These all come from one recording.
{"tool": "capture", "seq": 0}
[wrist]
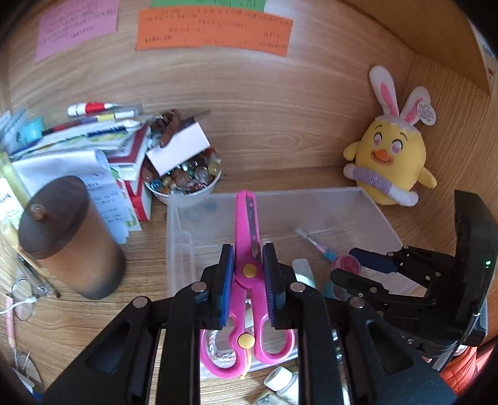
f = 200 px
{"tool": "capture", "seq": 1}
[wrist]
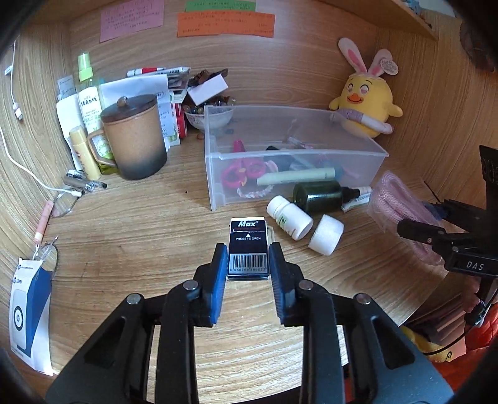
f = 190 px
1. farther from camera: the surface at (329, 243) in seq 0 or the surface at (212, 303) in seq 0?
That's the surface at (329, 243) in seq 0.
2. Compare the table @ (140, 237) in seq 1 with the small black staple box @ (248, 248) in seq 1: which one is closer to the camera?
The small black staple box, by the look of it.
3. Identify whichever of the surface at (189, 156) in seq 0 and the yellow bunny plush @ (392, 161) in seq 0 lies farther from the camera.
That's the yellow bunny plush @ (392, 161) in seq 0.
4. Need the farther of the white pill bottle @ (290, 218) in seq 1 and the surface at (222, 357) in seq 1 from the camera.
The white pill bottle @ (290, 218) in seq 1 is the farther one.
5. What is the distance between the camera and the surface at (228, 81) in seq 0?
That's 233 mm.
